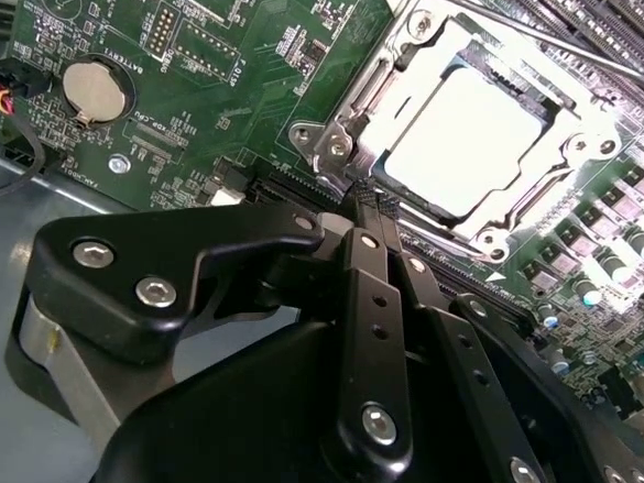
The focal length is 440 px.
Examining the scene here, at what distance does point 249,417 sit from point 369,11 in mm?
122

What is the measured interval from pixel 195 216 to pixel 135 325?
34mm

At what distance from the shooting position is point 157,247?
0.269ft

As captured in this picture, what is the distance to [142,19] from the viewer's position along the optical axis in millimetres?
137

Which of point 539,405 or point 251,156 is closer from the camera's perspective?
point 539,405

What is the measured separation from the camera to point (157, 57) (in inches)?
5.64

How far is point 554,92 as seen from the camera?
0.462 feet

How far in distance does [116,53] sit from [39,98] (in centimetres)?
3.5

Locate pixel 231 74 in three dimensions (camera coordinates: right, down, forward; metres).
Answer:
(-0.030, -0.056, 0.145)

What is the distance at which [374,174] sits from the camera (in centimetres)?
15.7

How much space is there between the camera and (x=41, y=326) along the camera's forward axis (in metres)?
0.07

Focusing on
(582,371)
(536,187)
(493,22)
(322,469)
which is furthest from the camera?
(582,371)

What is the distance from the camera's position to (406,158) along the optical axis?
150mm

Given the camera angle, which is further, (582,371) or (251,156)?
(582,371)

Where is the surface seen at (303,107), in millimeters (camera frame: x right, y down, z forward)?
(-6, -46, 150)

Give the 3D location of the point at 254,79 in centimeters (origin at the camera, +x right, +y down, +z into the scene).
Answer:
(-2.2, -5.4, 14.6)

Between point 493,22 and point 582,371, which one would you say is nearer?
point 493,22

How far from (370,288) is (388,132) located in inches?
2.80

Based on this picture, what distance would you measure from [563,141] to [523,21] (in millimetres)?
42

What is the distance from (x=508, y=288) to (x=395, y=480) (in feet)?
0.49

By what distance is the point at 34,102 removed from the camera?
0.15 m

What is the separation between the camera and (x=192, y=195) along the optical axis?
0.560ft

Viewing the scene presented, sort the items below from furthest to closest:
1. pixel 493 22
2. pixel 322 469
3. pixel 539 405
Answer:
pixel 493 22 → pixel 539 405 → pixel 322 469
